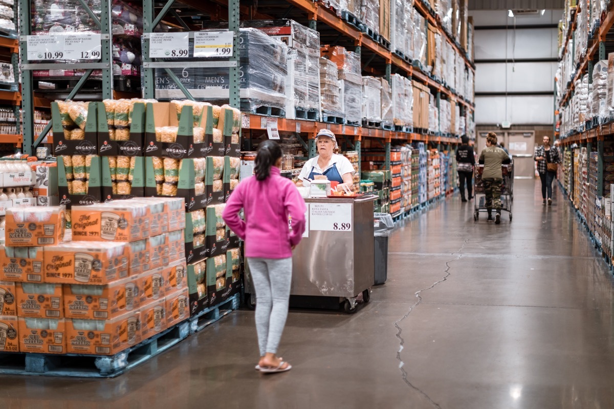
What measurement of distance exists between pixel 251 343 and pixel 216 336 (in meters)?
0.38

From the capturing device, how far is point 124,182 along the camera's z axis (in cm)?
564

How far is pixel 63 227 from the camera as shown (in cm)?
489

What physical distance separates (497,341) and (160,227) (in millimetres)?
2808

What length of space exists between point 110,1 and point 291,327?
11.6ft

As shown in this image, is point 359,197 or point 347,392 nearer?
point 347,392

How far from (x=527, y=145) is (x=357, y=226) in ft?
100

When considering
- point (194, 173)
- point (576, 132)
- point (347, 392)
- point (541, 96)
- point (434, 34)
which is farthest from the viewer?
point (541, 96)

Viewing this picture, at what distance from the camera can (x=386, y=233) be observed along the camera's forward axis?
7.67 metres

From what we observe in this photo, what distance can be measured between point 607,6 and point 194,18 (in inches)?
218

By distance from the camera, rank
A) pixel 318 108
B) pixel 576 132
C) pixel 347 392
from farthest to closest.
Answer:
1. pixel 576 132
2. pixel 318 108
3. pixel 347 392

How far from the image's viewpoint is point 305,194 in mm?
6559

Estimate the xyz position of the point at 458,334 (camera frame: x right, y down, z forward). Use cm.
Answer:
(126, 109, 568)

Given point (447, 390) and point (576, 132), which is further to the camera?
point (576, 132)

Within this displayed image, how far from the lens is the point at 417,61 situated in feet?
52.9

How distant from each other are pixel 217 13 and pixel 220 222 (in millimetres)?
4183

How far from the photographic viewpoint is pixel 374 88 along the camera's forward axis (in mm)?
12484

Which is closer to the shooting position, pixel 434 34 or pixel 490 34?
pixel 434 34

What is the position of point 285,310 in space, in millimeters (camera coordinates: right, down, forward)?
(-149, 728, 4672)

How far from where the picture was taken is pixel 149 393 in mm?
4293

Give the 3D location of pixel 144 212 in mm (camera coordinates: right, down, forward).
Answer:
(-1172, 57, 4914)

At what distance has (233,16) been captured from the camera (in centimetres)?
669

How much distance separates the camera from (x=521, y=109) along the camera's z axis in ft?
116
